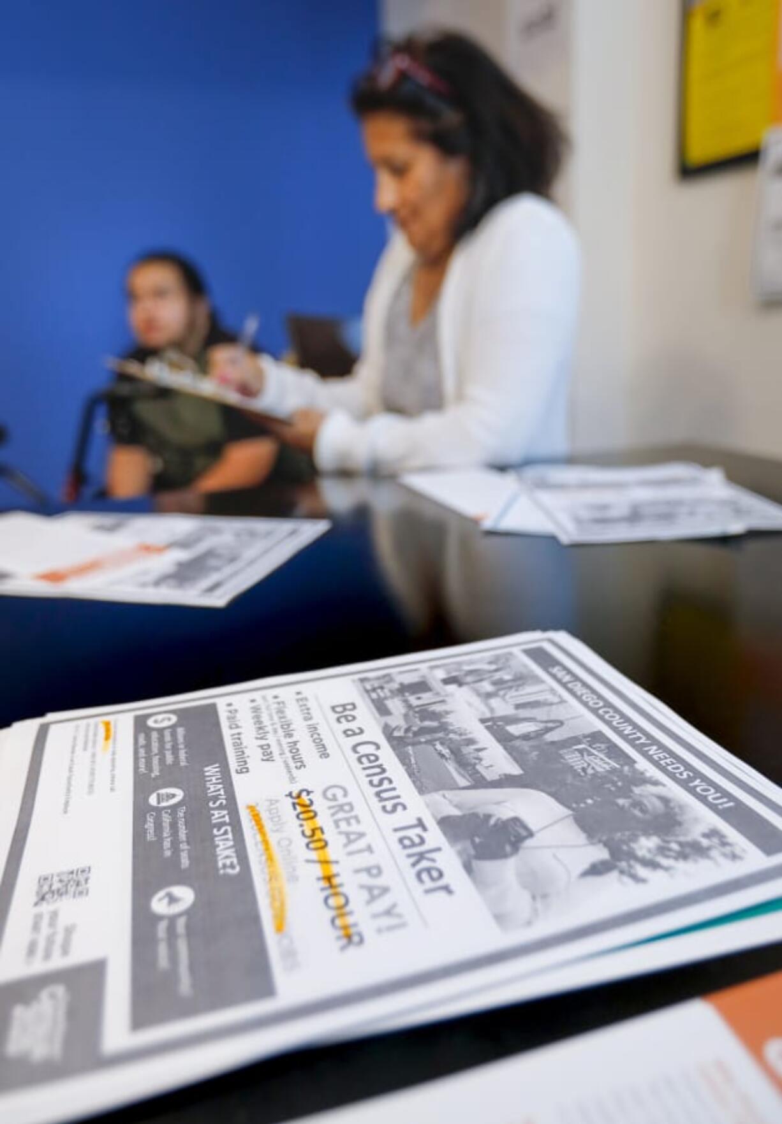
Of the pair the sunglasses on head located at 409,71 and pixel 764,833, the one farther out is the sunglasses on head located at 409,71.
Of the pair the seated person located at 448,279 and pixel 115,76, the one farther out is pixel 115,76.
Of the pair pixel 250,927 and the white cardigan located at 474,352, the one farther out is the white cardigan located at 474,352.
